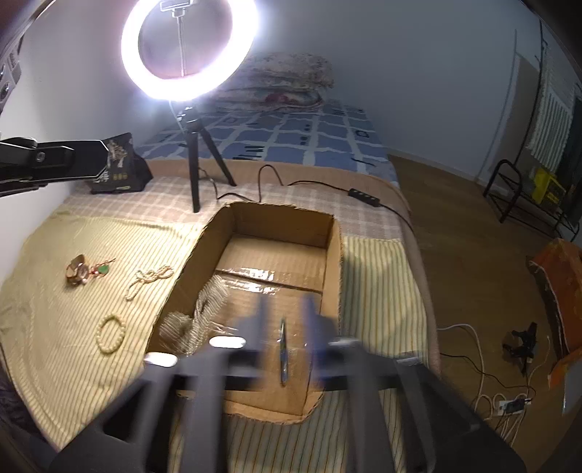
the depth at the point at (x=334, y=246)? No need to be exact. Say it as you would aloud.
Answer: twenty-nine centimetres
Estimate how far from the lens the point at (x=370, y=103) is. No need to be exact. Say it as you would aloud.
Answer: one hundred twenty-three centimetres
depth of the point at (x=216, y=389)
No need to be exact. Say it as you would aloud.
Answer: five centimetres
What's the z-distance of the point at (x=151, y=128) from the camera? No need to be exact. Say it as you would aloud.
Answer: eighty-one centimetres
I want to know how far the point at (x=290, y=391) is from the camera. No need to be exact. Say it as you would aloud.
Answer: twenty centimetres
